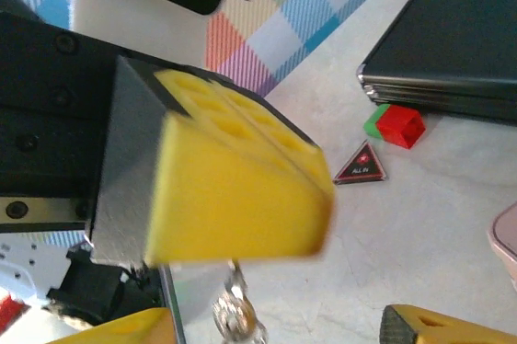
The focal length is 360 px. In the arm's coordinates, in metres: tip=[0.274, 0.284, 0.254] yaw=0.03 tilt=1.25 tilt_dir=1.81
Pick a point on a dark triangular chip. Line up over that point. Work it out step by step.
Dark triangular chip: at (362, 168)
Where the gripper would land: below the image
Error right in the image ≈ -0.026 m
Error up in the image ≈ 0.269 m
Image right, in the arm's axes = (cos(yaw), sin(yaw)) = (cos(0.03), sin(0.03)) = (1.000, 0.030)
Image up, in the arm's axes = (-sin(yaw), cos(yaw)) = (-0.030, 1.000)
Move = error right * image right + error up * image up = -0.026 * (1.000, 0.030) + 0.269 * (-0.030, 1.000) = (-0.034, 0.268) m
New position = tip + move = (0.274, 0.284) + (-0.034, 0.268) = (0.240, 0.552) m
Distance to move = sqrt((-0.034)^2 + 0.268^2) = 0.270 m
Lined up before the move (within 0.02 m)? 0.270 >= 0.02, so no
